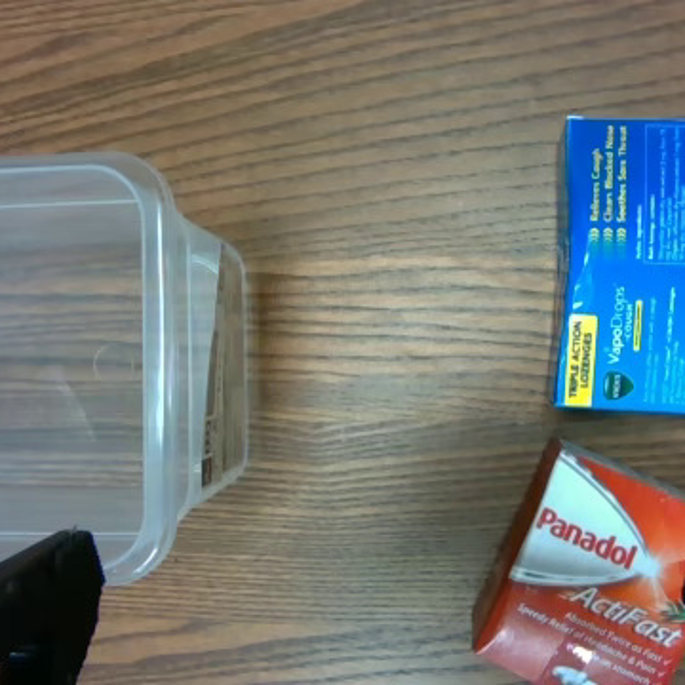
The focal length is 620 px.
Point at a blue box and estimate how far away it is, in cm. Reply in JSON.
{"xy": [676, 183], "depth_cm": 23.1}
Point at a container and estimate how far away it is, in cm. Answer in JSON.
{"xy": [16, 303], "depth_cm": 30.3}
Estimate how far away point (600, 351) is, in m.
0.231
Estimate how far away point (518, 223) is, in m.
0.268
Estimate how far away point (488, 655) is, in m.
0.233
